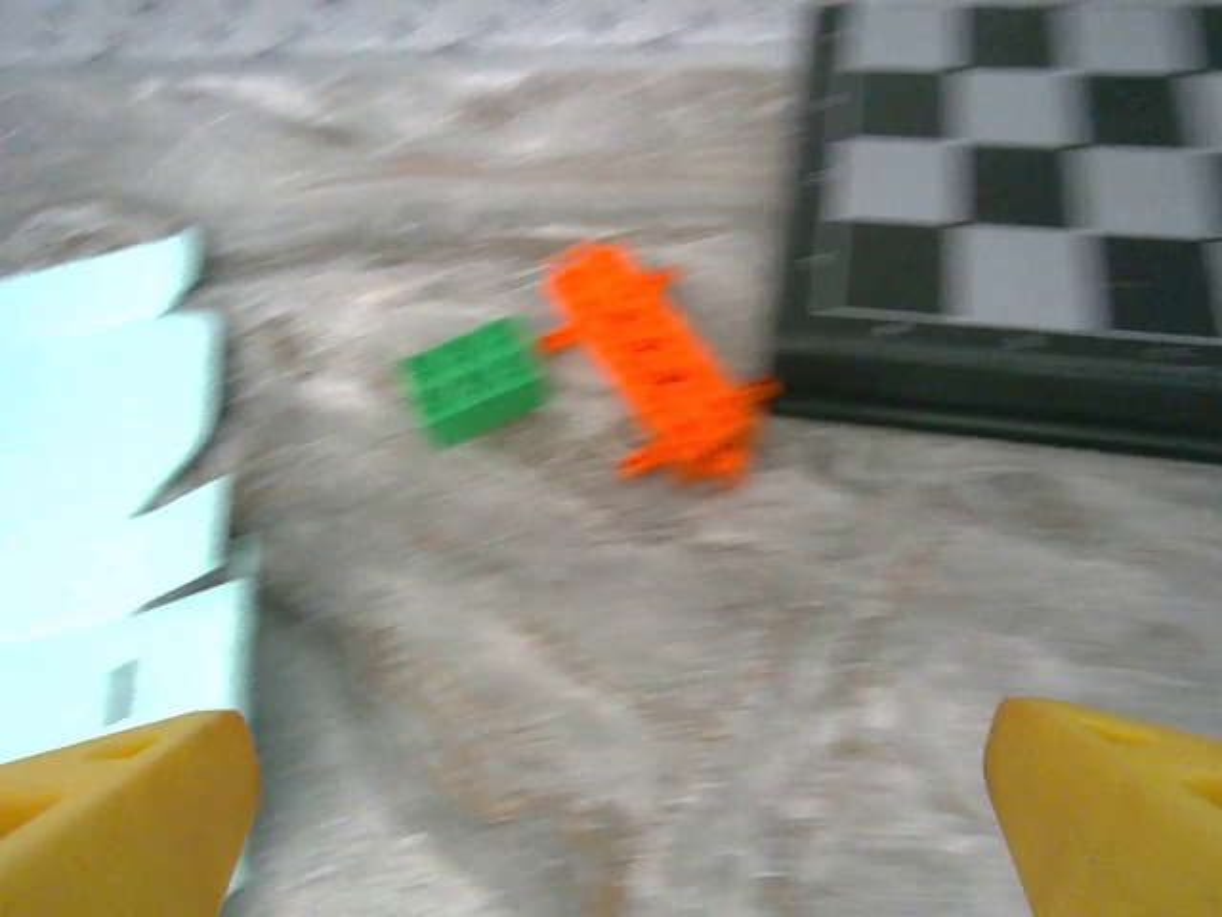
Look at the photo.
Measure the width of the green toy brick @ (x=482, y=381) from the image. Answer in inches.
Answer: 1.9
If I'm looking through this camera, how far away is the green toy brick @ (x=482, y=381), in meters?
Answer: 0.271
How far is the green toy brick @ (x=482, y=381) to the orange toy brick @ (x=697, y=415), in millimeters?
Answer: 80
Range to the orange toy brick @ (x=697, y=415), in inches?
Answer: 9.9
